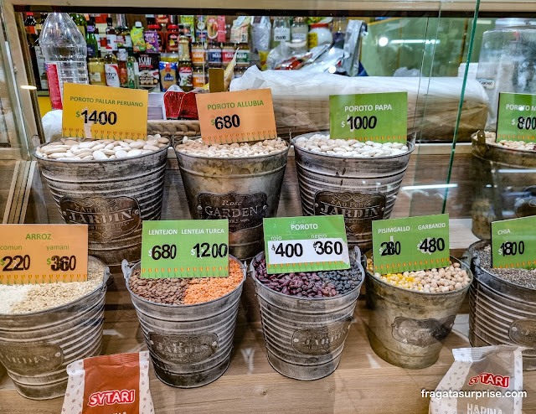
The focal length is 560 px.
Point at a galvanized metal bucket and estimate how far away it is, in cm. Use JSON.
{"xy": [188, 336], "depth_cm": 91.9}
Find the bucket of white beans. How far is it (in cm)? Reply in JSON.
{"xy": [107, 189], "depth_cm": 98.7}
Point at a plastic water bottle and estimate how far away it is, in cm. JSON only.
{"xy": [63, 54], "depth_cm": 136.6}
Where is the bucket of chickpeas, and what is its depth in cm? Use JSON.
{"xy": [414, 311], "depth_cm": 96.2}
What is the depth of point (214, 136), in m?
1.072
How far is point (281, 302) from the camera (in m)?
0.924
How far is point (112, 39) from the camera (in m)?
1.267
